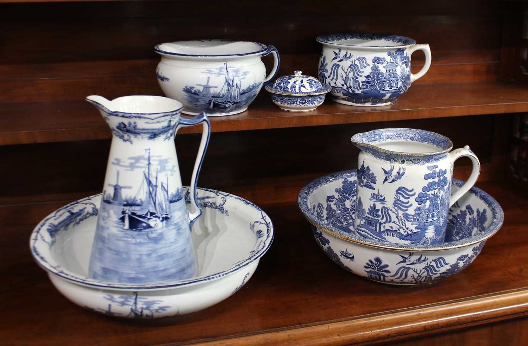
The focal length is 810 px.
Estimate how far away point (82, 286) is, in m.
1.437
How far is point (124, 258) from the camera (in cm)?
148.8
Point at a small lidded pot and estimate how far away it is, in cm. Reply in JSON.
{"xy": [297, 92], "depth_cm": 169.2}
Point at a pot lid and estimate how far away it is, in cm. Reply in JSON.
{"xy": [297, 83], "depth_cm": 170.5}
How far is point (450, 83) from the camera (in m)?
2.072
